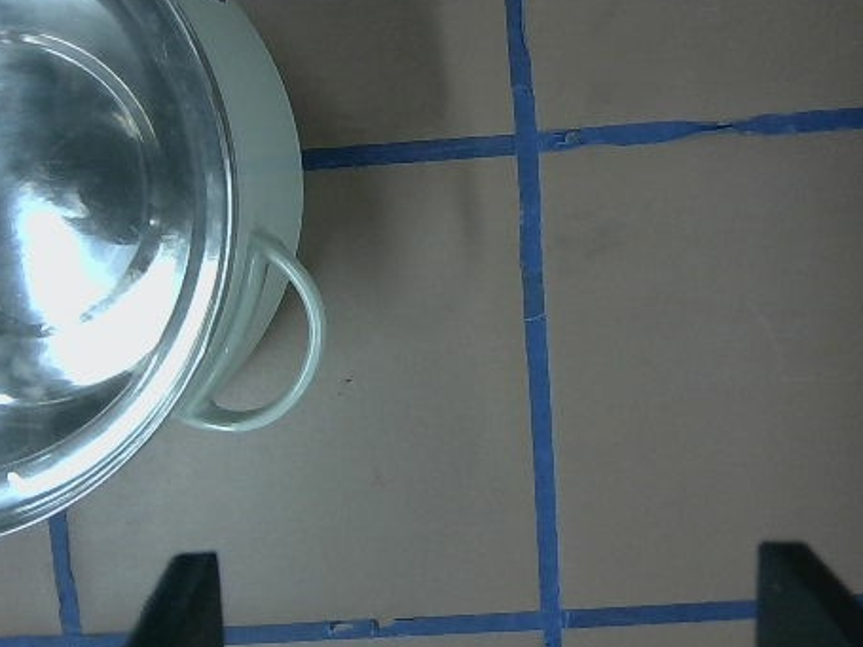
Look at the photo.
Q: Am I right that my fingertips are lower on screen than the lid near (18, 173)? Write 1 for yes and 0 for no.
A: 1
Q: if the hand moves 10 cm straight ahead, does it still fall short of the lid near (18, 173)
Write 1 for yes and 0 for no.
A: 1
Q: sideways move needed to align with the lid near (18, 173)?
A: 18.4 cm left
